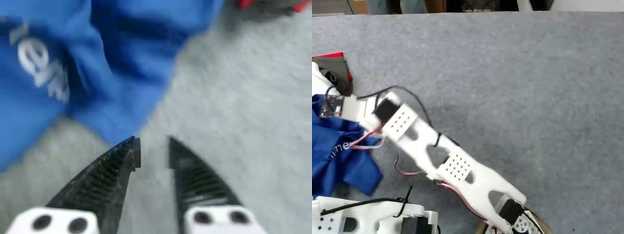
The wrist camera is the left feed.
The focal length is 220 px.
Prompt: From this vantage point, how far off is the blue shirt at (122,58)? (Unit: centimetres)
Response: Close to 15.6 cm.

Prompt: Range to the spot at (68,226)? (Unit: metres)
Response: Roughly 0.071 m.

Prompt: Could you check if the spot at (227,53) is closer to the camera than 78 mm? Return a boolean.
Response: false

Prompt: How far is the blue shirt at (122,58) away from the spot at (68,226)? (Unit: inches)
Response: roughly 4.5 in

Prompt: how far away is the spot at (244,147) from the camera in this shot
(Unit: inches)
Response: Roughly 7.5 in from the viewpoint.

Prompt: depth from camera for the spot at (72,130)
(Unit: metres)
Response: 0.159 m or so.

